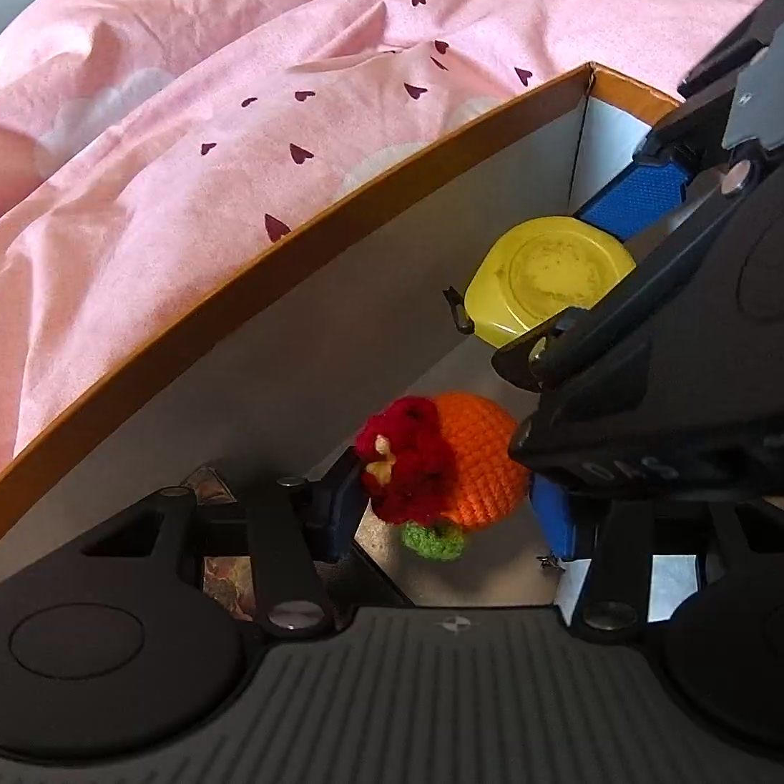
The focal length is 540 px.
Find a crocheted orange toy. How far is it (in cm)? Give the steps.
Position in the image: (482, 470)
Edge pixels: (379, 516), (504, 410)
Apparent span = √((504 - 379)² + (516 - 410)²) = 164 px
Actual span ≈ 4.4 cm
Depth = focal length · actual span / apparent span = 540 · 4.4 / 164 = 14.5 cm
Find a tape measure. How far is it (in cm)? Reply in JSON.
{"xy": [546, 284], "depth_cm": 16.1}
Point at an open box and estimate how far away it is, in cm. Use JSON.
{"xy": [239, 291], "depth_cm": 11.8}
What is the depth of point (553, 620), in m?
0.060
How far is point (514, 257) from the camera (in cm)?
16.3
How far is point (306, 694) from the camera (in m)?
0.047
